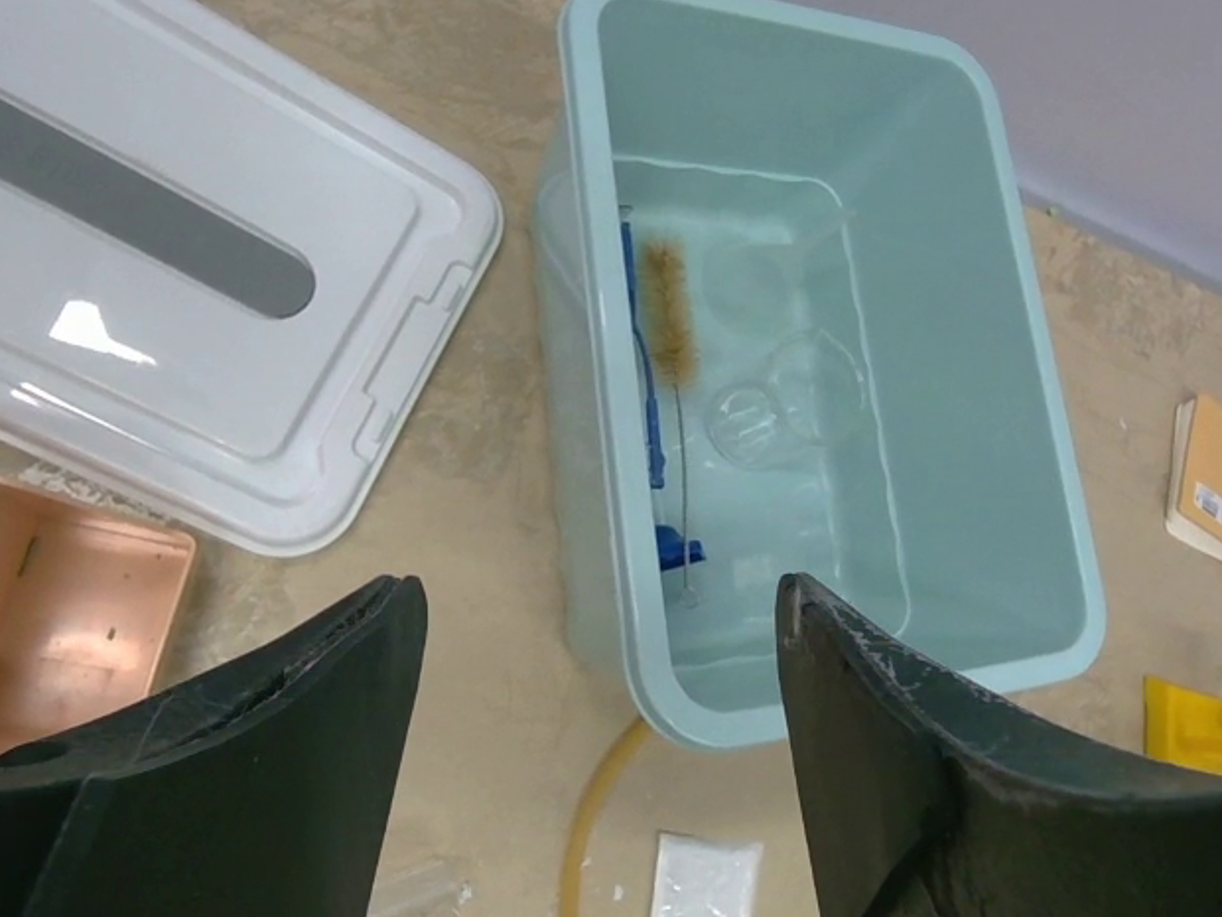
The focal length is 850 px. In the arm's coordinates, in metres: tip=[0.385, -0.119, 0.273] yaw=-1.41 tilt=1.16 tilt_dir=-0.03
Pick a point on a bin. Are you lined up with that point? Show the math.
Bin: pixel (783, 127)
Going straight down, the gripper lands at: (397, 659)
Offset right in the image ≈ 0.156 m
Offset up in the image ≈ 0.258 m
Image right, in the arm's axes = (cos(yaw), sin(yaw)) = (cos(-1.41), sin(-1.41)) = (0.160, -0.987)
Image up, in the arm's axes = (-sin(yaw), cos(yaw)) = (0.987, 0.160)
Move = offset right × image right + offset up × image up = 0.156 × (0.160, -0.987) + 0.258 × (0.987, 0.160) = (0.280, -0.113) m
Goal = tip + move = (0.385, -0.119) + (0.280, -0.113) = (0.665, -0.232) m
Length of the move = √(0.280² + (-0.113)²) = 0.302 m
Lined up (within 0.02 m)? 0.302 ≥ 0.02, so no
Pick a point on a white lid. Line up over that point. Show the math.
White lid: pixel (166, 306)
Going straight down, the gripper lands at: (397, 659)
Offset right in the image ≈ -0.109 m
Offset up in the image ≈ 0.141 m
Image right, in the arm's axes = (cos(yaw), sin(yaw)) = (cos(-1.41), sin(-1.41)) = (0.160, -0.987)
Image up, in the arm's axes = (-sin(yaw), cos(yaw)) = (0.987, 0.160)
Move = offset right × image right + offset up × image up = -0.109 × (0.160, -0.987) + 0.141 × (0.987, 0.160) = (0.122, 0.130) m
Goal = tip + move = (0.385, -0.119) + (0.122, 0.130) = (0.507, 0.011) m
Length of the move = √(0.122² + 0.130²) = 0.178 m
Lined up to begin with (within 0.02 m)? 0.178 ≥ 0.02, so no
